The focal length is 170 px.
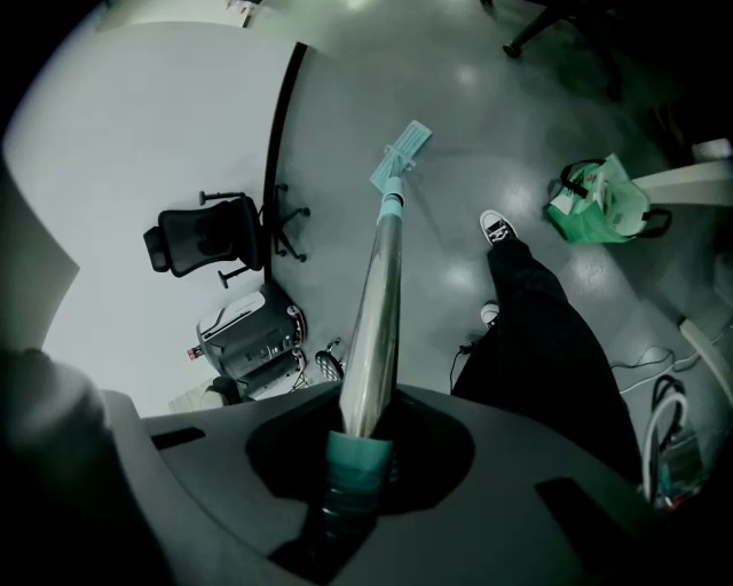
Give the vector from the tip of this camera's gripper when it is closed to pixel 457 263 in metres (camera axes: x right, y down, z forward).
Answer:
(0.409, -0.192, 0.599)

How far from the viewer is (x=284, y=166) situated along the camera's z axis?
118.3cm

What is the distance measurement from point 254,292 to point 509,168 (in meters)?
2.40

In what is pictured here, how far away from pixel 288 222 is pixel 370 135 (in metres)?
1.03

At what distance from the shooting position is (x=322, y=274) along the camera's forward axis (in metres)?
1.35

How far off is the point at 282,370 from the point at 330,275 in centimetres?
183.9

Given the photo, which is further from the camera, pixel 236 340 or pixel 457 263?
pixel 236 340

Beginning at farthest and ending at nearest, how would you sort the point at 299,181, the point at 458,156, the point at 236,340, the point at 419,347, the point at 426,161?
the point at 236,340
the point at 299,181
the point at 419,347
the point at 426,161
the point at 458,156

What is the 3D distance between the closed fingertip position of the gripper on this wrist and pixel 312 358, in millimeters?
2358

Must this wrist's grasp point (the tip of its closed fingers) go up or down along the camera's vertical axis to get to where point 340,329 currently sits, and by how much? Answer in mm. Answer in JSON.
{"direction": "down", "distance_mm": 241}

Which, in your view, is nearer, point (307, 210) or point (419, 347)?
point (419, 347)

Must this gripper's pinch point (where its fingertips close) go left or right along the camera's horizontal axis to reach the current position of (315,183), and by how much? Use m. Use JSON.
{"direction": "left", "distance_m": 0.342}

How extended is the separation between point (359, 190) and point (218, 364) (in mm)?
1875

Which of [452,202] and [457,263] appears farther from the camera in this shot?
[457,263]

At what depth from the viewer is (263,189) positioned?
1.31 m

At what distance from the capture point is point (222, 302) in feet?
5.46

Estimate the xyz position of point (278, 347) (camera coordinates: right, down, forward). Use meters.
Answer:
(-0.989, 0.592, 1.803)

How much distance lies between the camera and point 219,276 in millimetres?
1070

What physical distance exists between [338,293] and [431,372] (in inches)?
33.69

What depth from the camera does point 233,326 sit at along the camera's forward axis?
150.1cm

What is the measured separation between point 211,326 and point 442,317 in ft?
6.79

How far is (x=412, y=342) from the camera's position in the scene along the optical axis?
102.1 centimetres

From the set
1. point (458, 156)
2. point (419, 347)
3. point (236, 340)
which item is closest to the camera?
point (458, 156)

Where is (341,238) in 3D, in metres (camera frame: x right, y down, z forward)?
(-0.157, -0.368, 1.086)

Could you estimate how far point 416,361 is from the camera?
1051 mm

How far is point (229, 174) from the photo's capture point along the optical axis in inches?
39.69

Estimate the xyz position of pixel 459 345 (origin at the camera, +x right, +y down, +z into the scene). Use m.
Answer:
(0.493, 0.262, 0.829)
